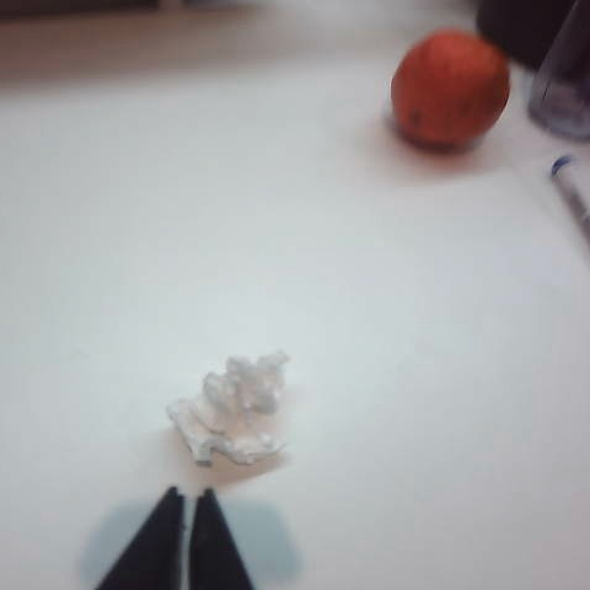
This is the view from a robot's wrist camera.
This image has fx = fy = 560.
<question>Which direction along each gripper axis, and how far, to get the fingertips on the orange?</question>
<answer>It needs 13.6 cm right, 0.9 cm up and 32.0 cm forward.</answer>
